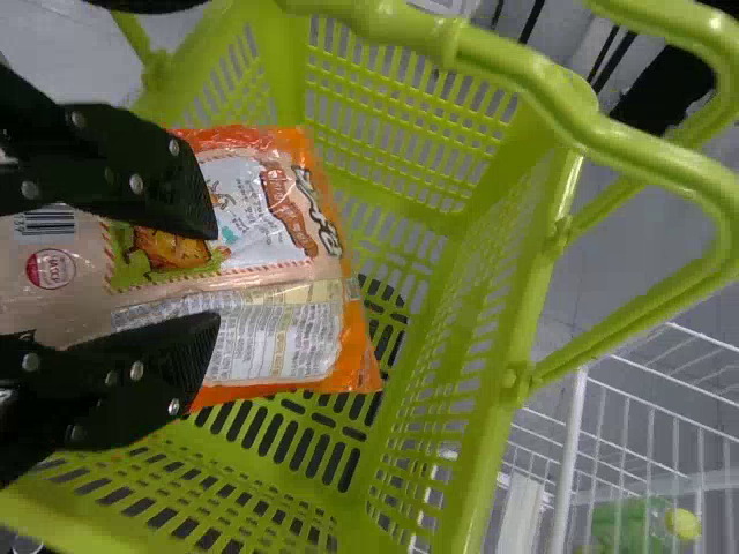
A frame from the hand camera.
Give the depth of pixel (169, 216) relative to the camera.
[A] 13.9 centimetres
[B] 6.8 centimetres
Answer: [A] 13.9 centimetres
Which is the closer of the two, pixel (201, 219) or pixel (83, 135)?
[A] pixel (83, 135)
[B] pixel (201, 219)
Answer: [A] pixel (83, 135)
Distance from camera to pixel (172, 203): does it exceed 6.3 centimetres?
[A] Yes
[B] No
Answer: [A] Yes
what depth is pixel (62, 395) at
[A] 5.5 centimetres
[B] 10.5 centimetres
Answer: [B] 10.5 centimetres
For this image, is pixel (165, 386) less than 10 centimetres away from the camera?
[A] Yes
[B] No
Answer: [B] No
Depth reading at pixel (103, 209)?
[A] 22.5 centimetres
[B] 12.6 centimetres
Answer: [B] 12.6 centimetres
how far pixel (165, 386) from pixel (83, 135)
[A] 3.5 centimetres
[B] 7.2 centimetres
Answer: [B] 7.2 centimetres
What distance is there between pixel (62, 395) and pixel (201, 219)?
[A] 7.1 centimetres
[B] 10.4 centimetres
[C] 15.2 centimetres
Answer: [A] 7.1 centimetres
